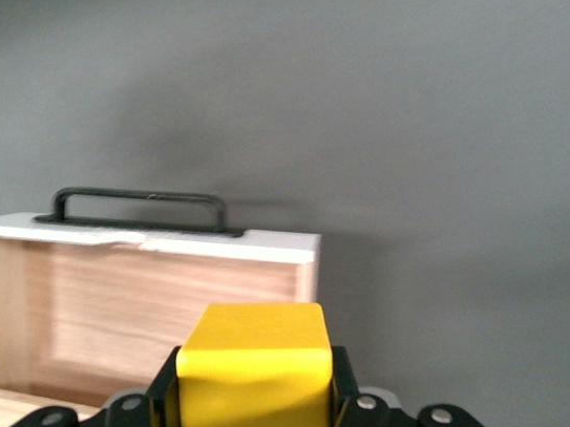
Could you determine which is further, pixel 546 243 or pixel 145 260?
pixel 546 243

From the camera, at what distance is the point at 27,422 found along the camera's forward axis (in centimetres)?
10.1

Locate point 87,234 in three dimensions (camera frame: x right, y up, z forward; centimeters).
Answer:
(-16.3, -1.7, 33.1)

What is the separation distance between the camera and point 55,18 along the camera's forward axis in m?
0.480

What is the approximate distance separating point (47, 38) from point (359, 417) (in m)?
0.552

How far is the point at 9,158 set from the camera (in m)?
0.513

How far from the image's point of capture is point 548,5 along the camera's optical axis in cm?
41.7

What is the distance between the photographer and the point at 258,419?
4.88 inches

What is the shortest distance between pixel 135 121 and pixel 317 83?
219 mm

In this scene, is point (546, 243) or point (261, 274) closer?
point (261, 274)

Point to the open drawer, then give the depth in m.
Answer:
(149,313), 0.401 m

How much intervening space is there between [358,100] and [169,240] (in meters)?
0.260

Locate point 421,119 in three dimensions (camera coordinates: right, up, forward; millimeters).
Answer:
(148, 102, 447)

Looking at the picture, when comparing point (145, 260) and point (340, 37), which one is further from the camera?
point (340, 37)

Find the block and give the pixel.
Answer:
(254,390)

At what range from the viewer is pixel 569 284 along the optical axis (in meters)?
0.454

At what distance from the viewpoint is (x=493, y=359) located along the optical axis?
47.6 cm

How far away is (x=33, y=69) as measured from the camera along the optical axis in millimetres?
492

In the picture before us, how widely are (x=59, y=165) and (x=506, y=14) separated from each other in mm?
536
